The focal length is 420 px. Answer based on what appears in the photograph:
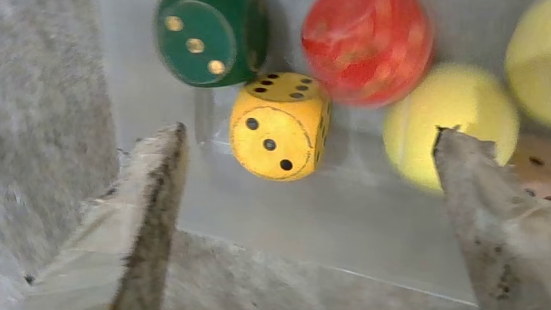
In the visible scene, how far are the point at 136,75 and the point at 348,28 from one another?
18.2 centimetres

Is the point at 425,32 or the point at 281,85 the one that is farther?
the point at 281,85

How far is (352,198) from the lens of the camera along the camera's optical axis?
28.6 centimetres

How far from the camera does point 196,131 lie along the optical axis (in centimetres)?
29.9

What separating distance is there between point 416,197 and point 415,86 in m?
0.103

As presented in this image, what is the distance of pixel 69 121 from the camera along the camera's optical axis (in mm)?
337

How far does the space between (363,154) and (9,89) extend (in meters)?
0.293

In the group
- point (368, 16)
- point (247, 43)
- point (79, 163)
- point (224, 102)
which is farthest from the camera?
point (79, 163)

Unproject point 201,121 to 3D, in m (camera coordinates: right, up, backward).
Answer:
(-0.053, 0.024, -0.295)

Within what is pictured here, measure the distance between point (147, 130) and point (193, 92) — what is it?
53mm

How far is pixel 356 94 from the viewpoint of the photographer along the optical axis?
18.2 cm

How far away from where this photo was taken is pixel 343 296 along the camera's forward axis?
0.329 m

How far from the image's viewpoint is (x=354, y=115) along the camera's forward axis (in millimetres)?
259

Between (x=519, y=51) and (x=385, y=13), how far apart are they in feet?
0.198

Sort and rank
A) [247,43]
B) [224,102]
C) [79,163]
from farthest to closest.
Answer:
[79,163] > [224,102] > [247,43]

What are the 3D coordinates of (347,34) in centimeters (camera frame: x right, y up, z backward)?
(2.9, 4.9, -17.0)

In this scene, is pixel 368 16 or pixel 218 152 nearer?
pixel 368 16

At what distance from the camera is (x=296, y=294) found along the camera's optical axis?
34.3 cm

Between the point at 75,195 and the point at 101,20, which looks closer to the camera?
the point at 101,20

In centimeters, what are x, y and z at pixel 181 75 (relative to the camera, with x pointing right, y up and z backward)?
(-5.0, 4.2, -21.9)

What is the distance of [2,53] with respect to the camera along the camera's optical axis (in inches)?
12.92

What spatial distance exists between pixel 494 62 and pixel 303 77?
0.341ft

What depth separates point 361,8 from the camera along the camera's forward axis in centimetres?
16.7
